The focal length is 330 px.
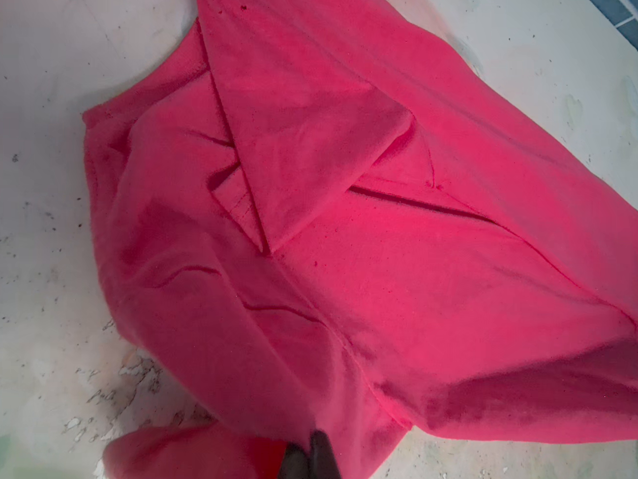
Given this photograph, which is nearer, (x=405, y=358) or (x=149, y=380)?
(x=149, y=380)

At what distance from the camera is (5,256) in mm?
147

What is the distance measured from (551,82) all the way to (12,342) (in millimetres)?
531

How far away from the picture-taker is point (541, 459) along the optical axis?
0.327m

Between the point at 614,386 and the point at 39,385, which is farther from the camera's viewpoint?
the point at 614,386

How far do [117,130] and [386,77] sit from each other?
18.7 centimetres

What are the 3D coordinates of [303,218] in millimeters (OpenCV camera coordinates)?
(-10, -11, 197)

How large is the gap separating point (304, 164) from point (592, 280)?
0.356m

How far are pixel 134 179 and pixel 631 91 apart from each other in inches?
25.90

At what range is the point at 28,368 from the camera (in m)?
0.147

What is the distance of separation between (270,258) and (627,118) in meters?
0.571

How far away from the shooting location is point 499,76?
35.3 cm

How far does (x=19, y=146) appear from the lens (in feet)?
0.502

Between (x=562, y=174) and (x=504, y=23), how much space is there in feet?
0.525

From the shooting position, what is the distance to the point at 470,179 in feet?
0.908

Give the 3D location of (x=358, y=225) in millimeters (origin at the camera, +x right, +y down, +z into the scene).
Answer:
(27, -8, 234)

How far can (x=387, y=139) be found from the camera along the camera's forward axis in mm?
222

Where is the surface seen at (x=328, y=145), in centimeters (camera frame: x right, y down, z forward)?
(0.5, -5.4, 20.9)

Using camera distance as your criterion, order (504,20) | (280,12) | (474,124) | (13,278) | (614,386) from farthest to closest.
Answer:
1. (504,20)
2. (614,386)
3. (474,124)
4. (280,12)
5. (13,278)

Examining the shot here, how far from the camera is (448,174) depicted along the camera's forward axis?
266mm

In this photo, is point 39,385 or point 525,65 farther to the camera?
point 525,65

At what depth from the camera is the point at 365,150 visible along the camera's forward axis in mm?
214

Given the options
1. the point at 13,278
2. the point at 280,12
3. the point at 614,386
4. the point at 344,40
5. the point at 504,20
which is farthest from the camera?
the point at 504,20
